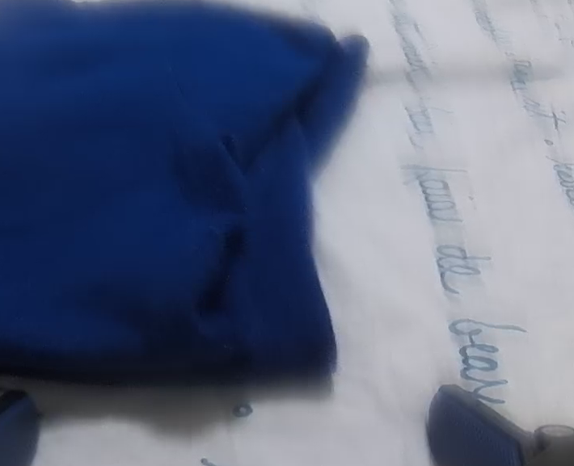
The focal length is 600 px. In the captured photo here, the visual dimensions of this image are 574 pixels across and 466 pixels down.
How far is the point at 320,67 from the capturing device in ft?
0.814

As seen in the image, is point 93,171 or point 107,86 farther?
point 107,86

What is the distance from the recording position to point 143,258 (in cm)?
14.6

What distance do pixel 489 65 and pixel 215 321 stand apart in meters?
0.253

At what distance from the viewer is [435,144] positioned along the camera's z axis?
0.241 metres

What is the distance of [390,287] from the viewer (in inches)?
6.82

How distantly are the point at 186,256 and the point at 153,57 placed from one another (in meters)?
0.117

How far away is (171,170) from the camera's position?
171mm

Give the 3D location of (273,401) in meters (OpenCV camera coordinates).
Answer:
(-0.003, 0.040, 0.139)

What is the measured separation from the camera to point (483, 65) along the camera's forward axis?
1.035 ft

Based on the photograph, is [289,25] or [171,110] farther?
[289,25]

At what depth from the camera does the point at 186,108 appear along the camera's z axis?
191mm

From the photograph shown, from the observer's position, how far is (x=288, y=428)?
0.439 feet

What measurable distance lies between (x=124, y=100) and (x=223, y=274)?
89 mm

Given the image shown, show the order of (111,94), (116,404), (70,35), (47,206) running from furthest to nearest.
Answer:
(70,35)
(111,94)
(47,206)
(116,404)

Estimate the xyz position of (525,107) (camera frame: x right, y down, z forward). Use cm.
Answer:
(11.7, -6.2, 27.5)

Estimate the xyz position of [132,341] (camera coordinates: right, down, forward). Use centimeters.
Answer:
(-3.5, 2.4, 13.2)

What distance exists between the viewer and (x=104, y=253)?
0.149 metres

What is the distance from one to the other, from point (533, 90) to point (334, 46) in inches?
4.42

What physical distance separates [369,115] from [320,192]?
0.066 metres

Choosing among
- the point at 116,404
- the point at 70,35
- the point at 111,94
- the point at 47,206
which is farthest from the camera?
the point at 70,35

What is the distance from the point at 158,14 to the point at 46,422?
0.693ft

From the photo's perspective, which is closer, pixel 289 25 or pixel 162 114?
pixel 162 114
